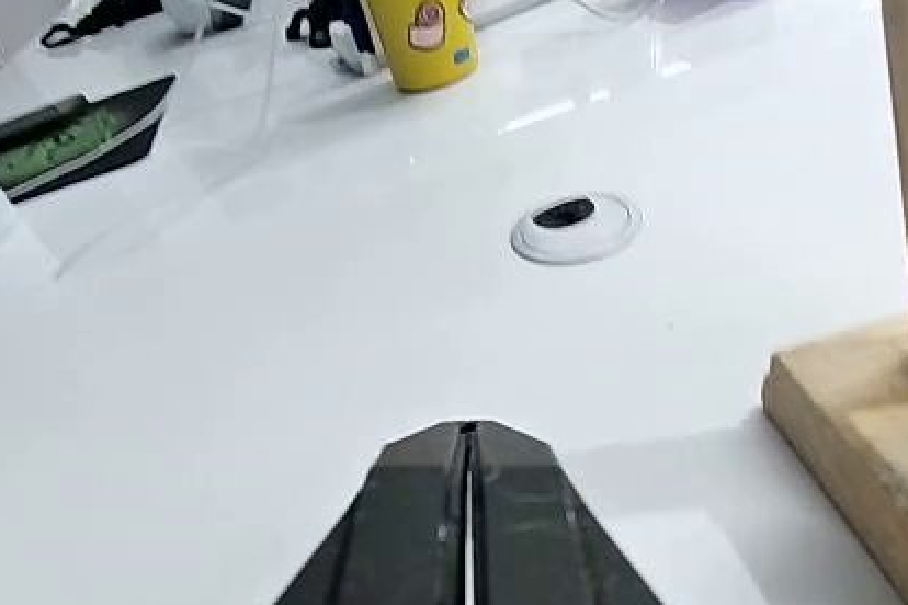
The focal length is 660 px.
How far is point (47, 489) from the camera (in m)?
0.252
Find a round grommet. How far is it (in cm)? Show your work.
Location: (575, 229)
Opposite edges: (514, 229), (637, 229)
Size in the image = 637 - 514 = 123 px
True size: about 5.5 cm
Depth = focal length * true size / size in the image = 660 * 5.5 / 123 = 29.5 cm
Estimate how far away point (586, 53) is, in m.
0.459
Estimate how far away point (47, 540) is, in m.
0.232
